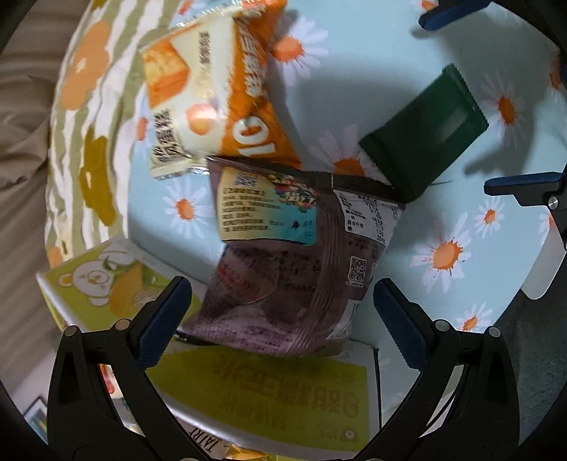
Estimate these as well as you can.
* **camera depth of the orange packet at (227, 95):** 85 millimetres.
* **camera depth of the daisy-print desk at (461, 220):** 124 millimetres.
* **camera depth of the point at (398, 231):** 140 millimetres.
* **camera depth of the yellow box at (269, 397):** 96 millimetres.
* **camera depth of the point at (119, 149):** 370 millimetres.
